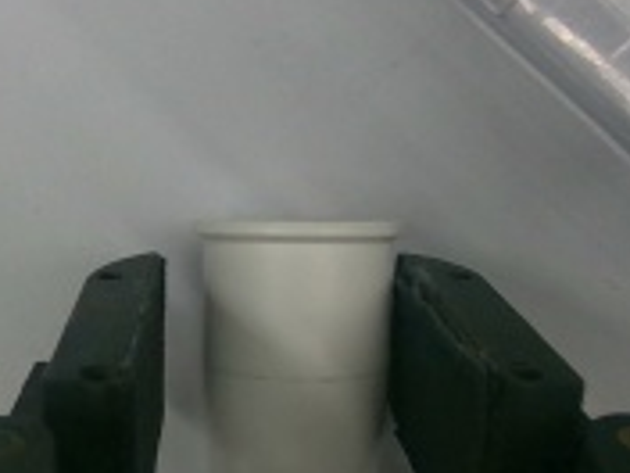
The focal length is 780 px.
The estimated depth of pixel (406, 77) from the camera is 116 millimeters.
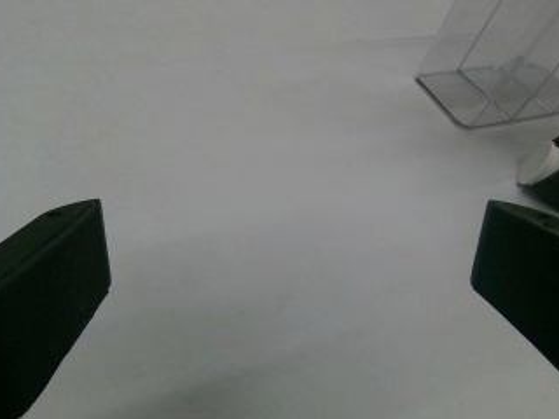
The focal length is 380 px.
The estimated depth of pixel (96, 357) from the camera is 135 millimeters.
